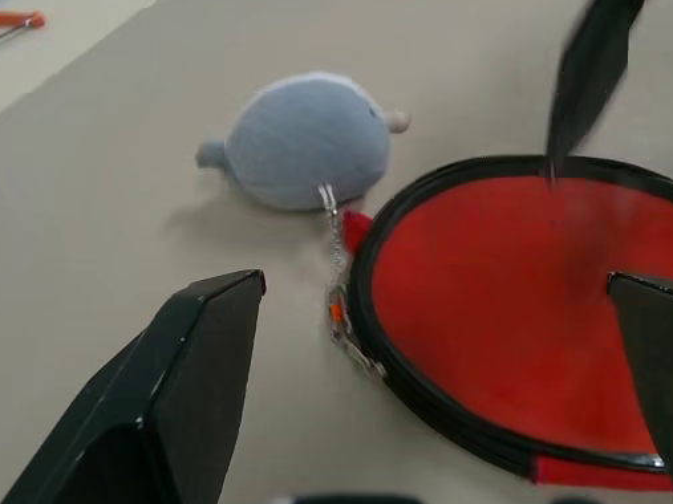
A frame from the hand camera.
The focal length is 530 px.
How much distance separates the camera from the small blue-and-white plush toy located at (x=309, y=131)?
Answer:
239 millimetres.
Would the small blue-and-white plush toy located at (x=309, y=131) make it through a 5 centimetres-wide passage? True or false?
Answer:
False.
